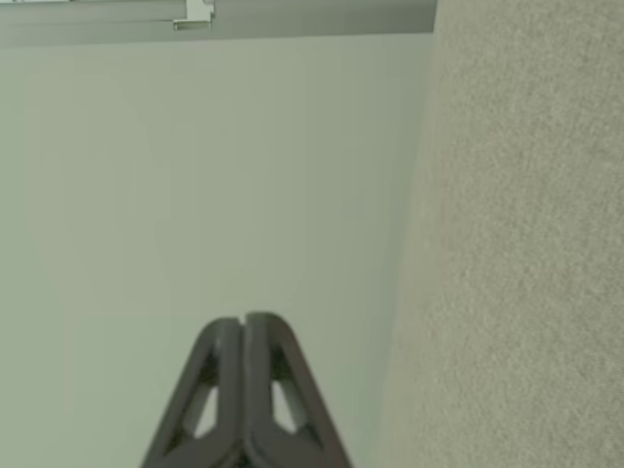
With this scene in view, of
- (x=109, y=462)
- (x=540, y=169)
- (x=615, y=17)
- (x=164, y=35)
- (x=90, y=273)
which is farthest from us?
(x=109, y=462)

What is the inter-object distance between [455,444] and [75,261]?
1.730 feet

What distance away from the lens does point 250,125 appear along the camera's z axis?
748 millimetres

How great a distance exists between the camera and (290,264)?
0.83 metres

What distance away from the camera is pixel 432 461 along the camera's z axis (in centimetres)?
39.9

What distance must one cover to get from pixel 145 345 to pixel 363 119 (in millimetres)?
347

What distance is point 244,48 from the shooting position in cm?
71.3

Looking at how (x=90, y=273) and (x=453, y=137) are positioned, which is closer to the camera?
(x=453, y=137)

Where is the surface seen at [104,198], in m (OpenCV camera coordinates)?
(-0.211, -0.036, 0.753)

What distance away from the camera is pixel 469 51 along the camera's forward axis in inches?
13.67

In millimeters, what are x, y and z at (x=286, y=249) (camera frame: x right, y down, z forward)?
(-29, 17, 819)

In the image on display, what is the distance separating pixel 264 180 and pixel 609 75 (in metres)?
0.56

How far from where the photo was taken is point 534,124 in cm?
27.9

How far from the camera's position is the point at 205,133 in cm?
74.3

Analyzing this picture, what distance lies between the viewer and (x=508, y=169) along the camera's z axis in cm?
30.0

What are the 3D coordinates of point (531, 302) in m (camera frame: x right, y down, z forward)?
(0.078, 0.025, 0.281)

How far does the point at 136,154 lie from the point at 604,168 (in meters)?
0.57

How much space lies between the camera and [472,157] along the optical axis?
0.34 m

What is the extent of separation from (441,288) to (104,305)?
520 mm

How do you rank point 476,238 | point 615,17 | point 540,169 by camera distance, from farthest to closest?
point 476,238 → point 540,169 → point 615,17

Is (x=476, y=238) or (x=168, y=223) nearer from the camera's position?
(x=476, y=238)

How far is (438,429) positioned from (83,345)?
0.55 m

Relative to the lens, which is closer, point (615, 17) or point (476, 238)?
point (615, 17)
